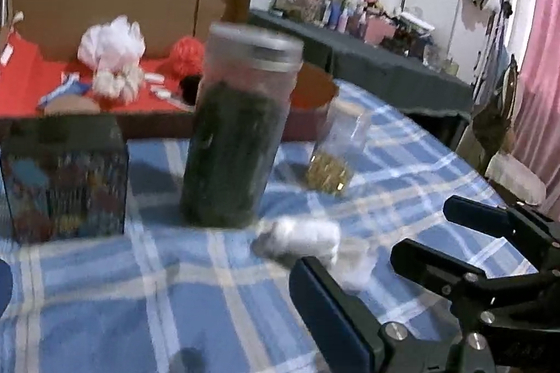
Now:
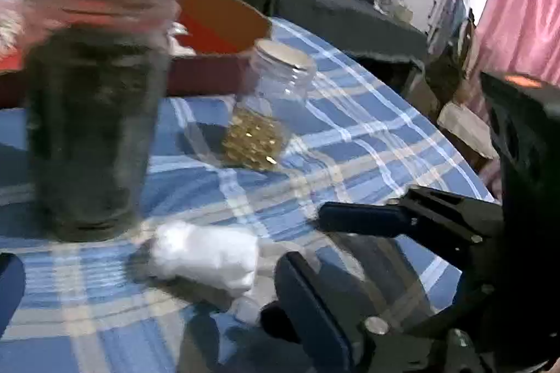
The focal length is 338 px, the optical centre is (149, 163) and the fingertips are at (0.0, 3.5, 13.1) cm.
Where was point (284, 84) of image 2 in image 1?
[349, 134]
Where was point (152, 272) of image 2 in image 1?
[271, 247]
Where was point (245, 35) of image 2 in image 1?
[318, 95]
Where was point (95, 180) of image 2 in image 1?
[235, 187]
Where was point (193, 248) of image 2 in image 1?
[299, 230]
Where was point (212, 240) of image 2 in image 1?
[311, 226]
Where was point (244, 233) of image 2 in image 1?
[330, 223]
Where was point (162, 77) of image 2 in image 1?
[283, 122]
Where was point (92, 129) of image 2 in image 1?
[242, 152]
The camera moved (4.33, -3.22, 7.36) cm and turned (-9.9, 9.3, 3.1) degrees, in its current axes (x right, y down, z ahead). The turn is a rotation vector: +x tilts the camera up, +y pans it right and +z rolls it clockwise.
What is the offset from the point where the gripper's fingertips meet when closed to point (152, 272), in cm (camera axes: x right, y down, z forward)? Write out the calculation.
Match in image 1: (271, 247)
Lens distortion: small
Without the rotation = (271, 247) rotated by (9.9, -9.3, -3.1) degrees = (212, 180)
Parallax in y = 180 - 272 = -92 px
Pixels from centre = 180 - 163 = 17 px
Depth = (focal length * move down - pixels from centre * move ahead) / parallax = (338 * (-3.22) - 17 * 7.36) / (-92) = (-1088.36 - 125.12) / (-92) = -1213.48 / (-92) = 13.2 cm
Right of the camera: about 0.1 cm
Down from the camera: about 4.5 cm
Offset = (right, down, depth) - fingertips = (0.1, 4.5, 13.2) - (0.0, 3.5, 13.1) = (0.1, 1.0, 0.1) cm
Would the fingertips close on that exact spot? maybe
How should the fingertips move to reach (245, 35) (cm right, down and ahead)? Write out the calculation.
Match in image 1: (318, 95)
Lens distortion: too large to triangulate
Estimated depth: about 27.3 cm
Right of the camera: about 8.4 cm
Down from the camera: about -11.2 cm
Offset = (right, down, depth) - fingertips = (8.4, -11.2, 27.3) - (0.0, 3.5, 13.1) = (8.4, -14.7, 14.2) cm
Would the fingertips close on that exact spot? no
